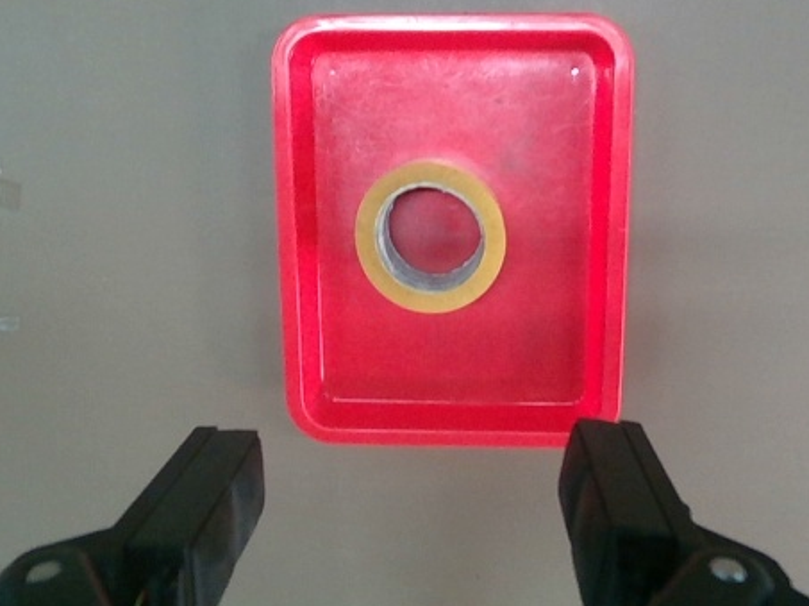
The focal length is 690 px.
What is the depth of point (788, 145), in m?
0.53
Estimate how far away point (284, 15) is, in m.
0.53
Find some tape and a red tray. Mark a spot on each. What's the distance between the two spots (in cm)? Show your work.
Tape: at (408, 286), depth ≈ 51.2 cm
Red tray: at (450, 149), depth ≈ 54.3 cm
Difference in the image plane ≈ 10.9 cm
Depth difference = 54.3 − 51.2 = 3.1 cm
Straight-line distance = √(difference in the image plane² + depth difference²) = √(10.9² + 3.1²) = 11.3 cm
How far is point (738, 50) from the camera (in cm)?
52.2
